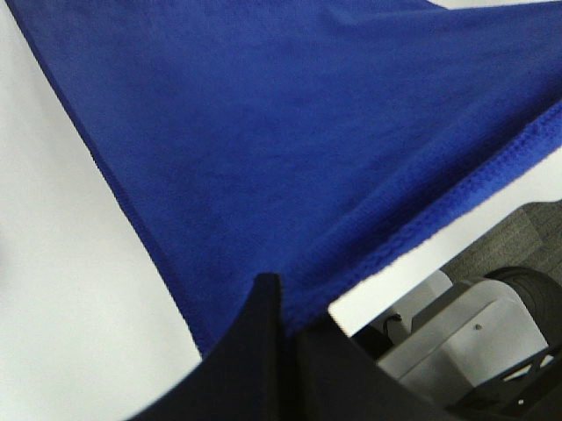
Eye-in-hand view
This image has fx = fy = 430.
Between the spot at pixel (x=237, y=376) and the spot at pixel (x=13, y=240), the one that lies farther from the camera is the spot at pixel (x=13, y=240).
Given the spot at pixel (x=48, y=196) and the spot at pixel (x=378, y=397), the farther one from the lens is the spot at pixel (x=48, y=196).
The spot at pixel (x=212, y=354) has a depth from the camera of 7.8 centimetres.
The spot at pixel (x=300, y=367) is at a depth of 7.4 centimetres.
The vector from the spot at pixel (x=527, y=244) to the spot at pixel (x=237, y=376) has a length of 151.6 centimetres.
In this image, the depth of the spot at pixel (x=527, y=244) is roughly 136.4 centimetres.
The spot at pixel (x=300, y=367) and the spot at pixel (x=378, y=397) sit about 1.5 centimetres from each other.
